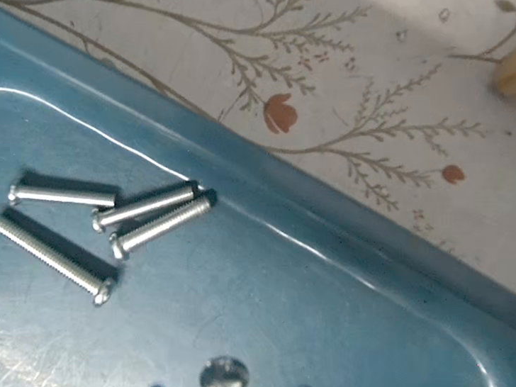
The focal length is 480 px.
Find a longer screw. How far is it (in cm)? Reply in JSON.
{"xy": [108, 218], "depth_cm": 15.1}
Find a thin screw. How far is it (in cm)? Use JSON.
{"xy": [99, 286], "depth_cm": 15.0}
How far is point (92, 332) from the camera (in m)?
0.156
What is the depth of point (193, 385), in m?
0.157
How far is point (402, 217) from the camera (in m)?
0.160
